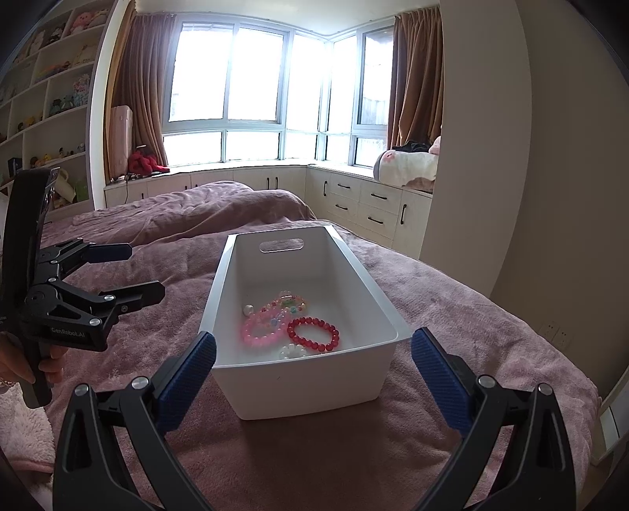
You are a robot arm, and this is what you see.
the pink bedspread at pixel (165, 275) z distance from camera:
42.3 centimeters.
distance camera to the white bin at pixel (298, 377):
17.8 centimeters.
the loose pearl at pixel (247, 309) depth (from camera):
36.1 centimeters.
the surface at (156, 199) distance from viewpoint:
102.3 centimeters.
